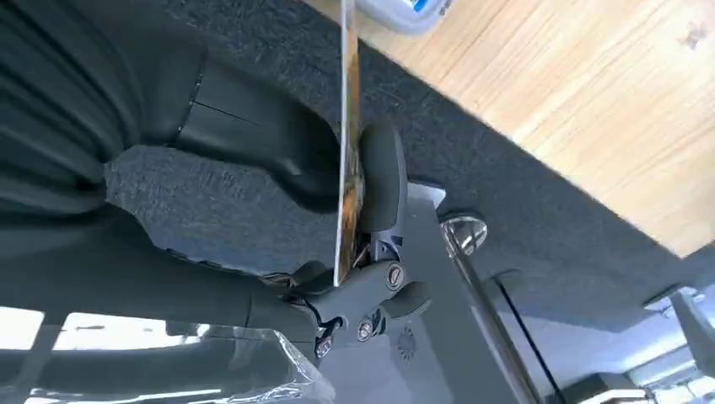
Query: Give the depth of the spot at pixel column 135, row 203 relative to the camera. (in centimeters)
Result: Estimated at 113 cm.
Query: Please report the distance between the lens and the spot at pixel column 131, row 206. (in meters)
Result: It's about 1.13 m away.
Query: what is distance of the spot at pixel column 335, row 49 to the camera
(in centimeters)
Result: 96 cm or so.
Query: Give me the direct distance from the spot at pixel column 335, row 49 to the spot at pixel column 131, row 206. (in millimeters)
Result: About 790 mm.
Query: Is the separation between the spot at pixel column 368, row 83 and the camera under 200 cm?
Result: Yes.
